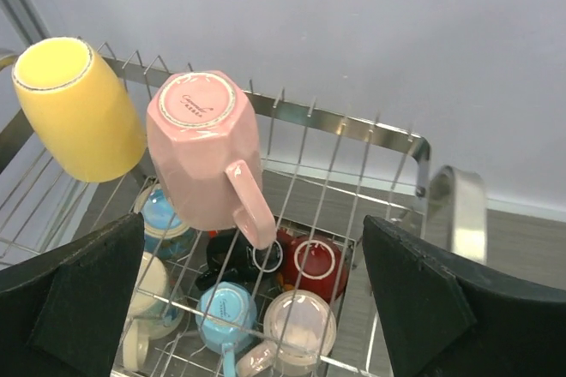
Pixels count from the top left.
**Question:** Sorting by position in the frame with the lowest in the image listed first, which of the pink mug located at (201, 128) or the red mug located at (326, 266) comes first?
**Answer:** the red mug

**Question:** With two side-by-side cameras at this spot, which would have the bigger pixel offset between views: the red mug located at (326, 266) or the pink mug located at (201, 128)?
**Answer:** the pink mug

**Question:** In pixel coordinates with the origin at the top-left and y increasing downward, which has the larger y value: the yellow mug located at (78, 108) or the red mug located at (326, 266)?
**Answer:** the red mug

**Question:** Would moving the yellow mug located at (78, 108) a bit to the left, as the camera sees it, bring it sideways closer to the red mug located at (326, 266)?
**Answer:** no

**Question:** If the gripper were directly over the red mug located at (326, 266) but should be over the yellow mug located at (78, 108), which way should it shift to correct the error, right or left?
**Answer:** left

